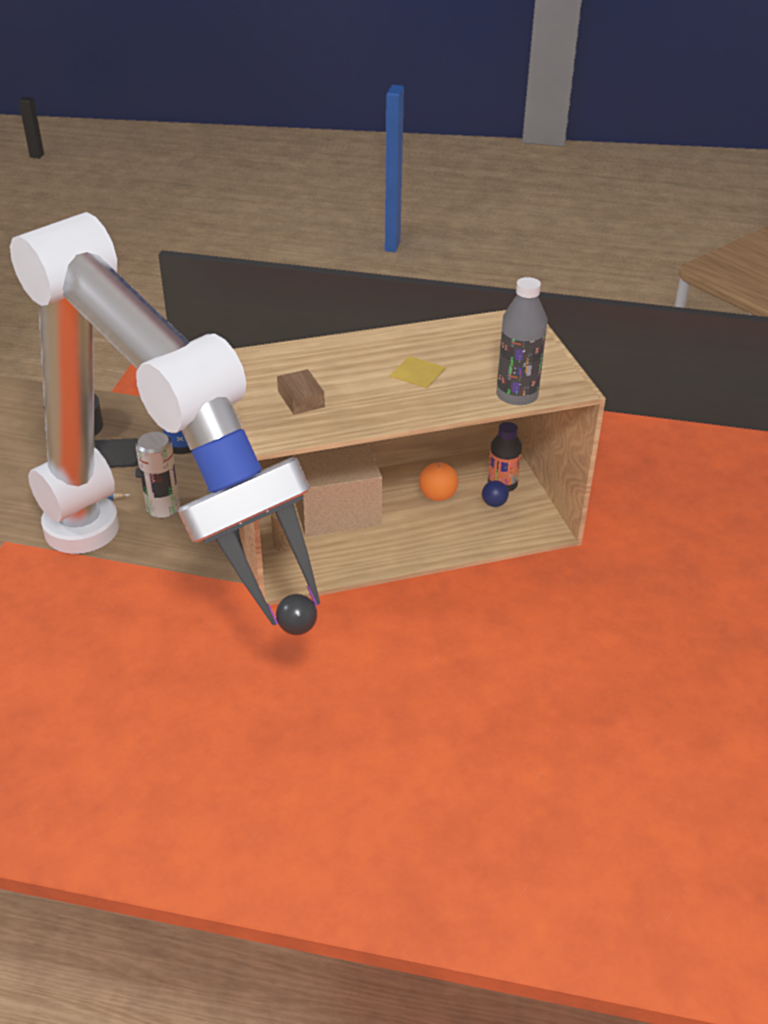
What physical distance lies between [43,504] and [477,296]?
893mm

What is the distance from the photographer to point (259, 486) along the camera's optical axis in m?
1.287

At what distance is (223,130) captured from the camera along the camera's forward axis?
15.710 ft

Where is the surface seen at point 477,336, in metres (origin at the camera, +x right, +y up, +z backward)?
(0.139, 0.260, -1.662)

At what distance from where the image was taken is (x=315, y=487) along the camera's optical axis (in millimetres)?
1650

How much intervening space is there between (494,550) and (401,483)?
212 mm

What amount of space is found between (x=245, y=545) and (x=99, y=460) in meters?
0.248

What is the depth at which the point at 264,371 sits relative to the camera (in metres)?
1.584

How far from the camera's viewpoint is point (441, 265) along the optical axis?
387.4 centimetres

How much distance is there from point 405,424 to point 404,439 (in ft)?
1.087

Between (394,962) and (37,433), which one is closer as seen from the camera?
(394,962)

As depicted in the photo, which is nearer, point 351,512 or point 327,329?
point 351,512

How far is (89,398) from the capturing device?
1.510 metres

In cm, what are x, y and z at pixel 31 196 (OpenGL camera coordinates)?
(-134.2, 120.2, -426.6)

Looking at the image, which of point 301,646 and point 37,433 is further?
point 37,433

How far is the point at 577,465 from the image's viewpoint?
1654mm

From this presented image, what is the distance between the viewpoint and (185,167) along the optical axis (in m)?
4.488
